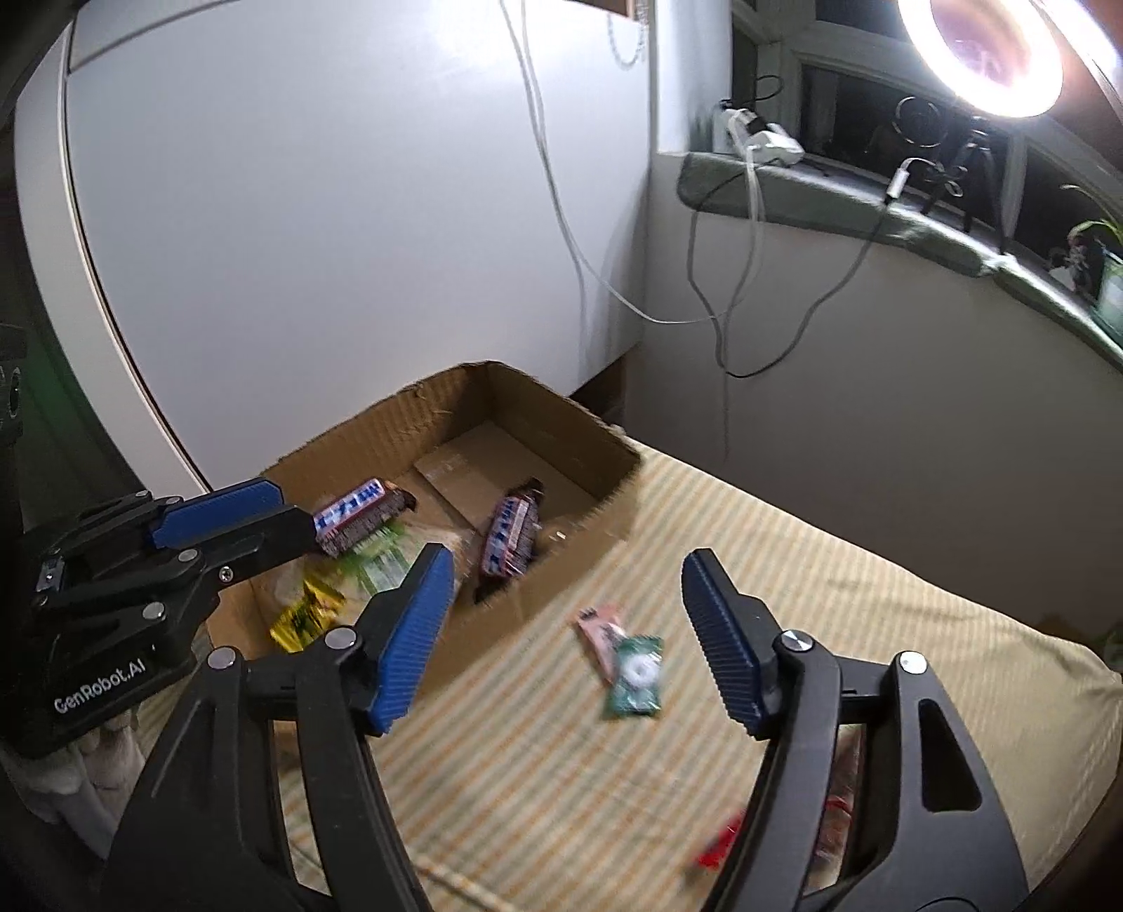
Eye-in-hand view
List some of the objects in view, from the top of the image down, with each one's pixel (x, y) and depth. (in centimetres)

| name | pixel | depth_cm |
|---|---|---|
| cardboard box | [457, 438] | 34.0 |
| chocolate bar | [355, 516] | 21.5 |
| chocolate bar | [507, 553] | 23.1 |
| clear plastic bag | [309, 595] | 18.5 |
| yellow candy wrapper | [319, 606] | 18.1 |
| pink snack packet | [600, 627] | 22.5 |
| green snack packet | [635, 690] | 19.5 |

